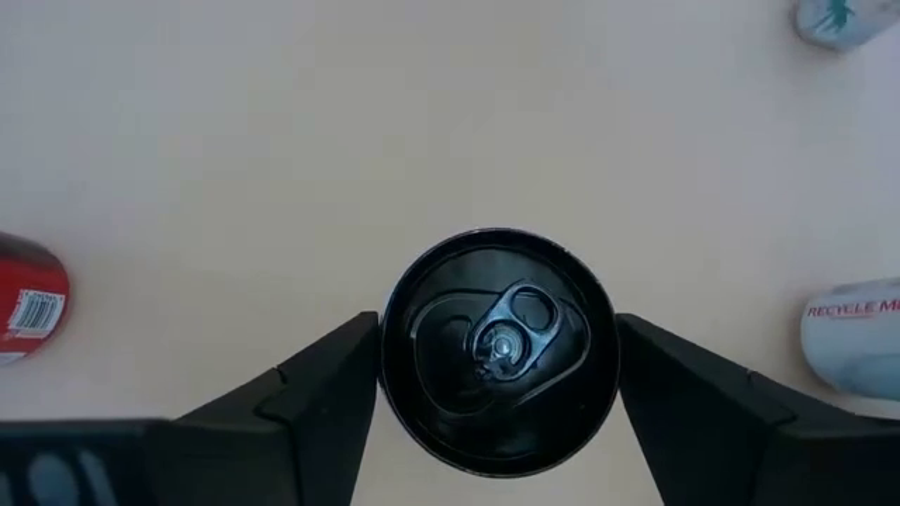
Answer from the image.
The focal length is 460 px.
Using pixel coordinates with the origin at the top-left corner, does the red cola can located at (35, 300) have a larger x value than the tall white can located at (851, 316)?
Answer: no
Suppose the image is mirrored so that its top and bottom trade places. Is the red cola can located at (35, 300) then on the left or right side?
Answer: left
